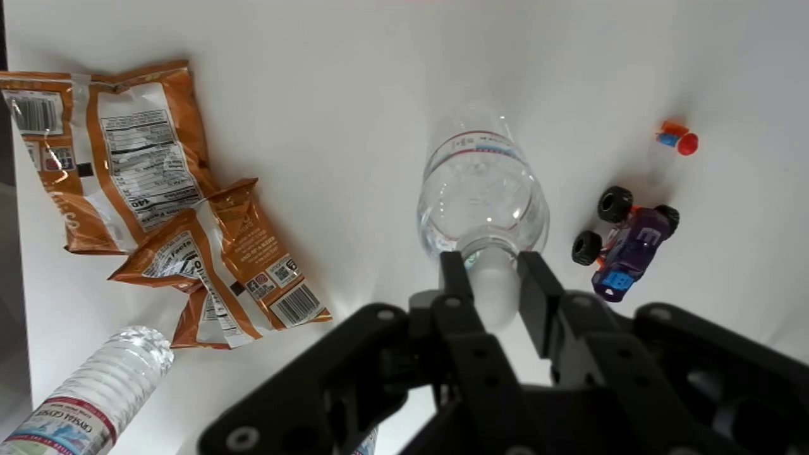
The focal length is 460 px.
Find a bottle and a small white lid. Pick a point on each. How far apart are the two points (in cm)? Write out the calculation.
Bottle: pixel (484, 218), depth: about 20.7 cm
Small white lid: pixel (493, 273), depth: about 16.7 cm
Gap in the image plane: about 2.1 cm
Depth gap = 20.7 - 16.7 = 4.0 cm
Straight-line distance = sqrt(gap in the image plane^2 + depth gap^2) = sqrt(2.1^2 + 4.0^2) = 4.5 cm
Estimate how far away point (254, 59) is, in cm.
33.3
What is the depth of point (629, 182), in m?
0.352
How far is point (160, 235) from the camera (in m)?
0.346
